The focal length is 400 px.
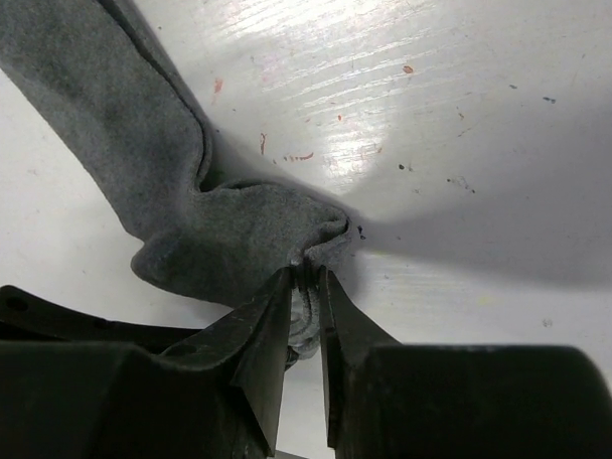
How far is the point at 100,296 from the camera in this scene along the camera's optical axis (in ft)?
0.974

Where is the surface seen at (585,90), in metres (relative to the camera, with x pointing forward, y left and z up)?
(0.099, -0.073, 0.036)

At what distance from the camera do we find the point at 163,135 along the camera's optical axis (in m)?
0.174

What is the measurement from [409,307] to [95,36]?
169 mm

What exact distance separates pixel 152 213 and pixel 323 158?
0.328 feet

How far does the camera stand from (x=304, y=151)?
149 mm

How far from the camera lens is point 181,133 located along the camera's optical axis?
16.8cm

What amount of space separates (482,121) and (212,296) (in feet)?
0.494

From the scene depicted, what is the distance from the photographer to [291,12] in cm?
12.5

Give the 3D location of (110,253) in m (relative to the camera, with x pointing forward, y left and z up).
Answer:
(0.256, 0.125, -0.015)

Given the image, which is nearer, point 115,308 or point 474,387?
point 474,387

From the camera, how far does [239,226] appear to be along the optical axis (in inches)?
6.74

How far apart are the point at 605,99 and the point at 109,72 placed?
17.8 cm

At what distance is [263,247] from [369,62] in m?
0.088

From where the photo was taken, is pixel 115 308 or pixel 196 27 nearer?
pixel 196 27

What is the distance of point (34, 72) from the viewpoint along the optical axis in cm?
17.9

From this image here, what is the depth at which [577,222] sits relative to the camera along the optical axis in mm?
116

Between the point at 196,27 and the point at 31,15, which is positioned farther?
the point at 31,15

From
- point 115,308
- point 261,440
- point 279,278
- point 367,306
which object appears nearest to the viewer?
point 261,440

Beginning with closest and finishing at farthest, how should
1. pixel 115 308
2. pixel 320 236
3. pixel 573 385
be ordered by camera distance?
pixel 573 385 → pixel 320 236 → pixel 115 308

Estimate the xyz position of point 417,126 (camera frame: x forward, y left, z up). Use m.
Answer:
(0.125, -0.035, 0.033)

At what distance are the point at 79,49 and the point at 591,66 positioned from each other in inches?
7.28

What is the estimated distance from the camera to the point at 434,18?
0.352 ft
